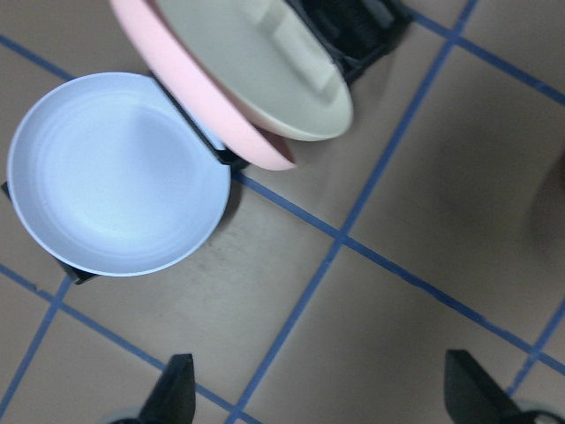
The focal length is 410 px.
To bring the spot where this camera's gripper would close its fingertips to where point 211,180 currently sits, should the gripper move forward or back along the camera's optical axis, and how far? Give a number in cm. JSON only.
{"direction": "forward", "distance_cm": 26.3}

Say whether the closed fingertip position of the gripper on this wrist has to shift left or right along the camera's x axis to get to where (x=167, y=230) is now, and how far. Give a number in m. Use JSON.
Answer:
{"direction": "left", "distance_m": 0.134}

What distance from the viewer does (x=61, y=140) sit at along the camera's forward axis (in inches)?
16.08

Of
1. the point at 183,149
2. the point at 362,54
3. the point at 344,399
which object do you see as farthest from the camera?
the point at 344,399

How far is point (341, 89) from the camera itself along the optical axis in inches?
15.78

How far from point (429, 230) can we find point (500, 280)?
0.307 ft

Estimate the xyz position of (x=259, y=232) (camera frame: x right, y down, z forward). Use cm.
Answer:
(-2.8, 2.1, 45.3)

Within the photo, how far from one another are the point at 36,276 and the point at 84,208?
0.408ft

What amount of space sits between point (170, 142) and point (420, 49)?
0.28 m

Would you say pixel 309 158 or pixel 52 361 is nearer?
pixel 309 158

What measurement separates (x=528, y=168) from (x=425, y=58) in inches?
6.17

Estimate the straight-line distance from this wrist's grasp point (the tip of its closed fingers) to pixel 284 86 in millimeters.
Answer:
275

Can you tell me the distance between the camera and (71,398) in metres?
0.48

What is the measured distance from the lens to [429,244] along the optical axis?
44.1cm

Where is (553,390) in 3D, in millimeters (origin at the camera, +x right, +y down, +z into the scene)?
(294, 194, 446)

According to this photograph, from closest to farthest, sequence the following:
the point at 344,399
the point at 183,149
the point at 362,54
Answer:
the point at 362,54, the point at 183,149, the point at 344,399

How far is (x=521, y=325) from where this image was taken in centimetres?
44.3

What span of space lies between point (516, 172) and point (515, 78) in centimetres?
9.7

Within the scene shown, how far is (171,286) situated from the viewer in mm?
465

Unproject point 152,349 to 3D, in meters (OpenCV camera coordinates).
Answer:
(-0.153, 0.157, 0.473)

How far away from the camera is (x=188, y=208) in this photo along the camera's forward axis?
427 mm

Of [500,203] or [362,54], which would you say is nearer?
[362,54]

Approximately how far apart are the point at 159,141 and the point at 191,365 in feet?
1.08

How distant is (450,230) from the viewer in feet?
1.44

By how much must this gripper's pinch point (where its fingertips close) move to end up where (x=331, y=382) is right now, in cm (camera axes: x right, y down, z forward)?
(4.0, 13.3, 30.3)

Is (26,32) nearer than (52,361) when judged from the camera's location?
Yes

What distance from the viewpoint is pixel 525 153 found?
42.6 cm
